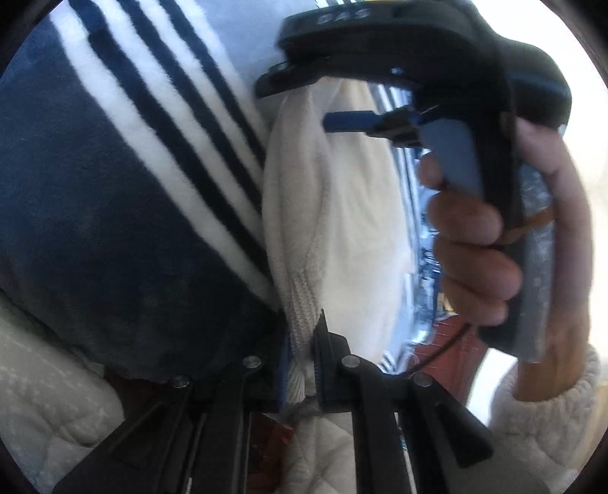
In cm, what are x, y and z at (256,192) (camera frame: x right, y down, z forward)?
(-2.4, -3.3, 11.9)

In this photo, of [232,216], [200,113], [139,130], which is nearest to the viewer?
[139,130]

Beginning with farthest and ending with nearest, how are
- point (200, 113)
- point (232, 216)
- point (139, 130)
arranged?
point (232, 216)
point (200, 113)
point (139, 130)

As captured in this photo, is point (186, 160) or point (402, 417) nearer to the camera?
point (402, 417)

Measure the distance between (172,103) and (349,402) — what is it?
0.128 meters

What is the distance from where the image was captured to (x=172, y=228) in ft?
0.266

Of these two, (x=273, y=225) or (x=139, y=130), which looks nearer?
(x=139, y=130)

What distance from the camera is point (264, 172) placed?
0.118 m

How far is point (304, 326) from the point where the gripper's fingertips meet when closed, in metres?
0.028

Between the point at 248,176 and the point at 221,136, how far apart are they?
0.026m

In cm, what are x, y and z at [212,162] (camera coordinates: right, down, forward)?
(-3.9, -4.1, 9.3)

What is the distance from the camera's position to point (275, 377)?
74 mm

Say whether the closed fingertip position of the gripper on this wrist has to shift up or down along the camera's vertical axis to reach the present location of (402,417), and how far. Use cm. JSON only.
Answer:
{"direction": "down", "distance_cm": 2.2}

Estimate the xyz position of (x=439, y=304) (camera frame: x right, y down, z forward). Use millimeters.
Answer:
(697, 253, 1012)

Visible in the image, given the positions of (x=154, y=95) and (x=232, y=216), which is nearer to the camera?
(x=154, y=95)

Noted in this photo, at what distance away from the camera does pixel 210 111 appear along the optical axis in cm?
8.5

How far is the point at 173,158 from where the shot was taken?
0.076 meters

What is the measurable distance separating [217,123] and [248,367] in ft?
0.342

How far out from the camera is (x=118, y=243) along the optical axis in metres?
0.062

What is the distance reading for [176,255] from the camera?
8.4cm

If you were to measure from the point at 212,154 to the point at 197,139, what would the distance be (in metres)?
0.010

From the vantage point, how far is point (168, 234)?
0.263 ft

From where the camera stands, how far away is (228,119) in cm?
9.6

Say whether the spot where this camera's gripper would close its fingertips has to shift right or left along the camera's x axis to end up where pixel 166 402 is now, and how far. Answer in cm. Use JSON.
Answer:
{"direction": "left", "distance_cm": 4.2}

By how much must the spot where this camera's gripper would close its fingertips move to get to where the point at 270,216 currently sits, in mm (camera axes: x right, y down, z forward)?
(-15, -54, -15)

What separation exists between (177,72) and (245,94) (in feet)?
0.141

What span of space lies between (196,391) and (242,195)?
3.56 inches
